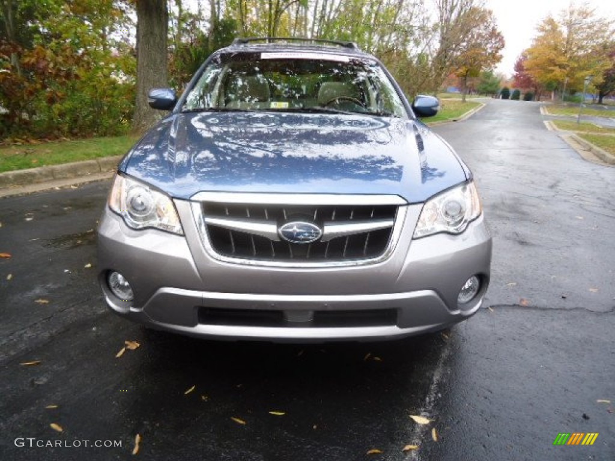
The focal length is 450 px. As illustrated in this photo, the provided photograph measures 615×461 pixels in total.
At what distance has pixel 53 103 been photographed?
820 centimetres

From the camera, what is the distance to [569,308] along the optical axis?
123 inches

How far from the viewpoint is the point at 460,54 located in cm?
2011

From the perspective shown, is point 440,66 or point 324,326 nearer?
point 324,326

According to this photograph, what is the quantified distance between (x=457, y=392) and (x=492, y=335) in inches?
26.3

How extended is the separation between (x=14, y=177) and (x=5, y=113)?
109 inches

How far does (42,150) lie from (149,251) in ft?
21.4

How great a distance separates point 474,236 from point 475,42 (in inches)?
992

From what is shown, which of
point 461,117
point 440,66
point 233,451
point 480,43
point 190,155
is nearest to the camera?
point 233,451

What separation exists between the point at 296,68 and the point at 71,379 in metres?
2.71

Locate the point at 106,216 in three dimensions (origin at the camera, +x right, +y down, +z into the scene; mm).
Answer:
(-933, -63, 2105)

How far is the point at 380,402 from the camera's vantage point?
2.11 metres

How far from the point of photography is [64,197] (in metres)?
5.46

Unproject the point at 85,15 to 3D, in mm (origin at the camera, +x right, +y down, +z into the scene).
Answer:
(-4407, -4276, 9008)

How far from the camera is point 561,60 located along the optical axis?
128ft

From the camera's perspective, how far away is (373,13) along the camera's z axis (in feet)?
47.0

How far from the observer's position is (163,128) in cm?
265

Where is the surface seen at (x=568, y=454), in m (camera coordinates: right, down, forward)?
(1.06, 0.91, 1.84)

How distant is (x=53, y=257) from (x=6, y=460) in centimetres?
224

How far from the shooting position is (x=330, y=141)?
94.0 inches

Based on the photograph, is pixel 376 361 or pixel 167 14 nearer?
pixel 376 361

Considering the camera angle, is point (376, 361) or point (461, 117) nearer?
point (376, 361)

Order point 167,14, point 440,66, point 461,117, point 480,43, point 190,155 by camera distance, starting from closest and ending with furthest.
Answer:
point 190,155 → point 167,14 → point 440,66 → point 461,117 → point 480,43
